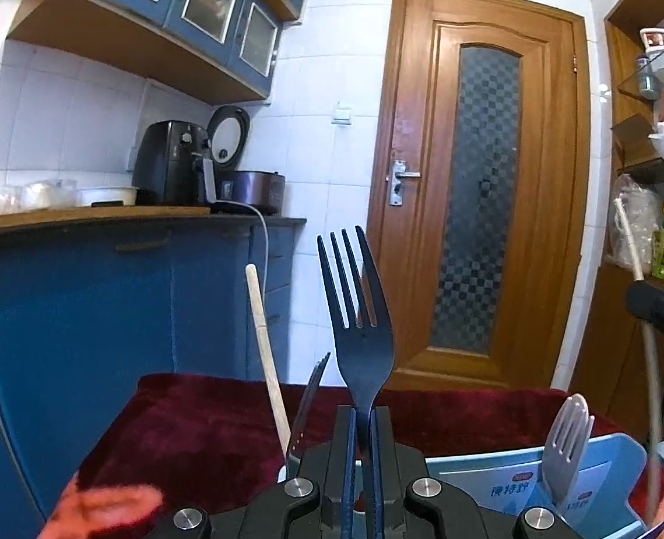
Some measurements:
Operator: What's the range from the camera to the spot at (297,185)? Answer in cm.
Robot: 148.1 cm
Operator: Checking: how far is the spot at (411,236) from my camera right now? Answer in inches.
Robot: 53.5 in
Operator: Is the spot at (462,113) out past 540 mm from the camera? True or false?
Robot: true
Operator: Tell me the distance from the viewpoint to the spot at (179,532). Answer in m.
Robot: 0.057 m
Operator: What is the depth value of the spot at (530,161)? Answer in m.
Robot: 1.216 m
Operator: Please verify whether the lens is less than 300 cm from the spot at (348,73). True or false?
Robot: true
